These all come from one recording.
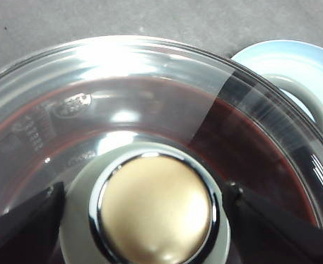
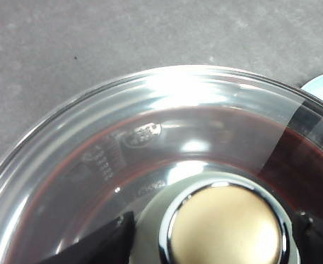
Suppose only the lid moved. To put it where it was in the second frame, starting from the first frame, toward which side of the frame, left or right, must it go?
right
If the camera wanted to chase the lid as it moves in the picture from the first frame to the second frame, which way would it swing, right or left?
right
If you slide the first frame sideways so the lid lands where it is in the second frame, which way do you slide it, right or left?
right
